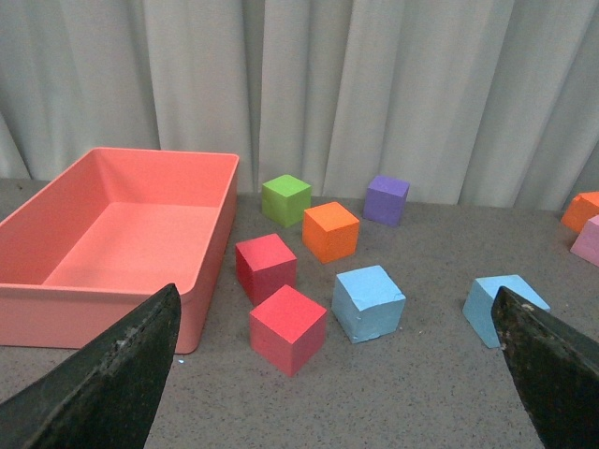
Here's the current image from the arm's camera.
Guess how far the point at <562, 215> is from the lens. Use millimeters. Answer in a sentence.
The depth of the point at <562, 215> is 721 mm.
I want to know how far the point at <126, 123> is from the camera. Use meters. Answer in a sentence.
The range from the camera to the point at <126, 123> is 0.658 m.
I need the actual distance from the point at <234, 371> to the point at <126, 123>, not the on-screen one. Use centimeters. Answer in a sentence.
The vector from the point at <234, 371> to the point at <126, 123> has a length of 49.0 cm.
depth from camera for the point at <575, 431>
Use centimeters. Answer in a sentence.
The point at <575, 431> appears at a camera distance of 7.4 cm.
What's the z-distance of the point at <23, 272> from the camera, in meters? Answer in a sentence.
The point at <23, 272> lies at roughly 0.449 m from the camera.
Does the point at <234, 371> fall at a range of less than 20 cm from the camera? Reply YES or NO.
NO
